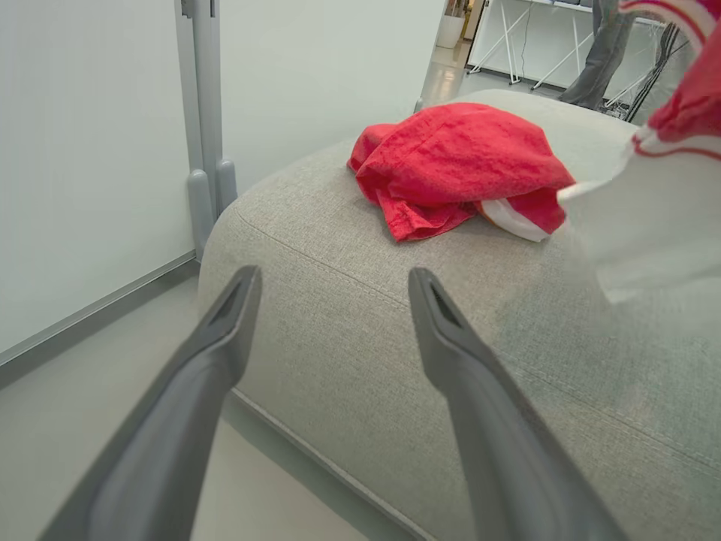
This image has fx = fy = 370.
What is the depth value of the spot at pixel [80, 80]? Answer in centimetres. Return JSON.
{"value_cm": 38.8}
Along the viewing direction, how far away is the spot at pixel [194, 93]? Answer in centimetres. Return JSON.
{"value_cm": 53.7}
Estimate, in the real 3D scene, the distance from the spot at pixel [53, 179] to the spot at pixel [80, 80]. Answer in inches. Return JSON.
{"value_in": 4.9}
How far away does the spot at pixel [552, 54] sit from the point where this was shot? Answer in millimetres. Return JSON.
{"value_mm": 3208}
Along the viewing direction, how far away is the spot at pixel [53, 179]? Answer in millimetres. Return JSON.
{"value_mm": 408}
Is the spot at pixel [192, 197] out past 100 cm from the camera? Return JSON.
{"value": false}
